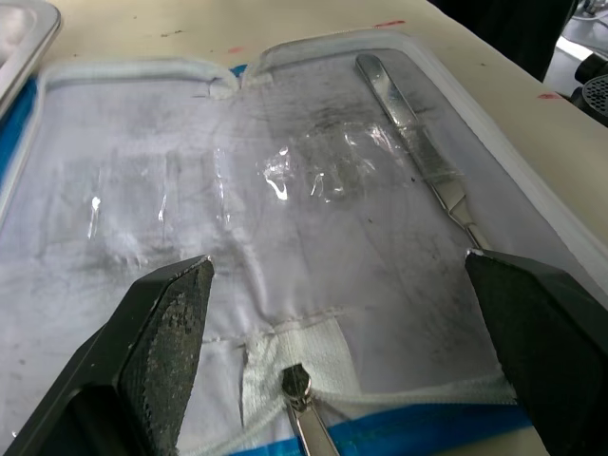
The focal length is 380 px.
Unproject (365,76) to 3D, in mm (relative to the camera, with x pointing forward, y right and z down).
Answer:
(160, 26, -65)

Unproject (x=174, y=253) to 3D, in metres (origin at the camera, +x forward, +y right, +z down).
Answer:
(0.107, -0.038, 0.008)

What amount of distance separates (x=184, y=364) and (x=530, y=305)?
71mm

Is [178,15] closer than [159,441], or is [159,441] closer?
[159,441]

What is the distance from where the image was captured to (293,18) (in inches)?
8.84

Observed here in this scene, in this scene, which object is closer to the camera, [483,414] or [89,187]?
[483,414]

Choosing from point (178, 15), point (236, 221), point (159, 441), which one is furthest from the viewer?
point (178, 15)

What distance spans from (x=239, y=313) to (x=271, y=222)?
0.095ft

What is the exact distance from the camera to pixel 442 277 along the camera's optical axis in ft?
0.321

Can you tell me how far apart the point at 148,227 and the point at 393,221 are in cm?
7.3

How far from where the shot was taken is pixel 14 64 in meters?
0.181

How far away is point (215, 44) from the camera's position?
20.9 cm

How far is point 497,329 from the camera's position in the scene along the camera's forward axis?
8.3 cm

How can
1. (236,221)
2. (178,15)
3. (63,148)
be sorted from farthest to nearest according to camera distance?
(178,15) > (63,148) > (236,221)

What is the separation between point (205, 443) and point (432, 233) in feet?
0.251

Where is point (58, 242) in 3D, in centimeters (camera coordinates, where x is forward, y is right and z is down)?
(11.1, -7.4, 0.5)

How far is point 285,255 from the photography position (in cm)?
10.4

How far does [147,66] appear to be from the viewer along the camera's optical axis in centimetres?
17.6

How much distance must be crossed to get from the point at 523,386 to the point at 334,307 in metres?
0.043

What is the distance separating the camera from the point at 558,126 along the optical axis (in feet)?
0.455

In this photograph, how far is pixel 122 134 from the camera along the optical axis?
14.4cm

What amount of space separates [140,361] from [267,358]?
33 mm

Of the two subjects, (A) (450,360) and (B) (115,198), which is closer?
(A) (450,360)
